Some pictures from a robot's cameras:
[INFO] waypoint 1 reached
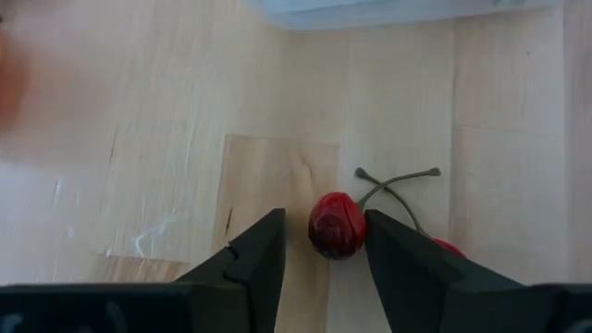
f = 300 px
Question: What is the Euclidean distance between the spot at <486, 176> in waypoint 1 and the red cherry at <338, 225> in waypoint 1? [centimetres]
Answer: 6.5 cm.

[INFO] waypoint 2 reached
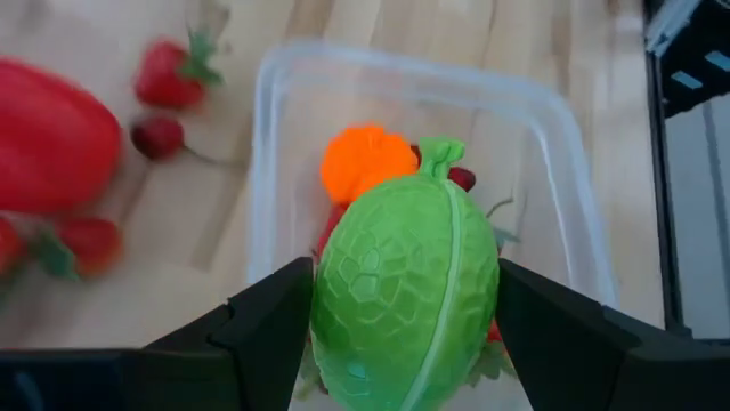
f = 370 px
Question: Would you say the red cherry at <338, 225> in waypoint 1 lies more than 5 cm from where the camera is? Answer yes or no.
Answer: Yes.

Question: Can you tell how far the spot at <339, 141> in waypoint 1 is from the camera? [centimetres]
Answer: 11.5 cm.

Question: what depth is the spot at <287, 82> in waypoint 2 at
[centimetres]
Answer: 22.8 cm.

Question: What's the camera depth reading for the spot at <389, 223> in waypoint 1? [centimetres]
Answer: 9.1 cm.

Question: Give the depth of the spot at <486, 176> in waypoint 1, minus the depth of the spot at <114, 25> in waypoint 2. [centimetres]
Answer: -8.6 cm.

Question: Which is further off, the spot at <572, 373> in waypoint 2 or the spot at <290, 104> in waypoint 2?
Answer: The spot at <290, 104> in waypoint 2.

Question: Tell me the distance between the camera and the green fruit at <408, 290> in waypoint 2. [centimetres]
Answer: 8.7 cm.

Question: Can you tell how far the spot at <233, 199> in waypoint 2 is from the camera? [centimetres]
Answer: 19.7 cm.

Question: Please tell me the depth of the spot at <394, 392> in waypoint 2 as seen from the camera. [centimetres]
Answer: 8.8 cm.

